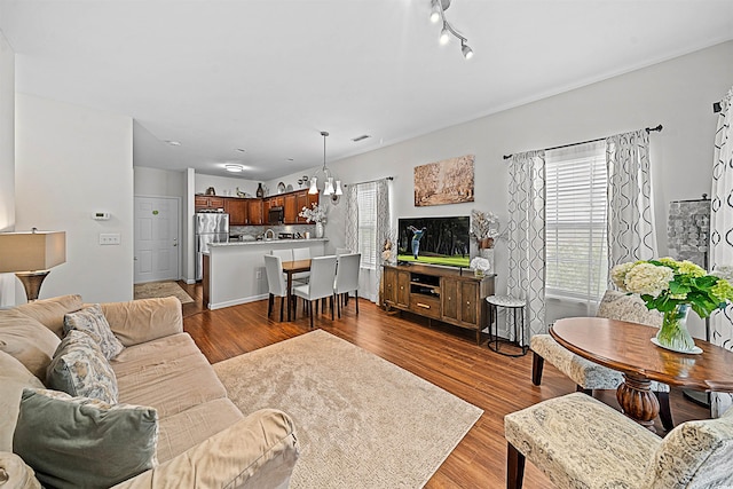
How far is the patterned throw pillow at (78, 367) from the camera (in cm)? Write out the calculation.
Edges: (82, 331), (82, 397)
True span ≈ 26.5 cm
Span in pixels = 397 - 331 = 66 px
Focal length ≈ 300 px
Depth = focal length × true span / span in pixels = 300 × 26.5 / 66 = 120.5 cm
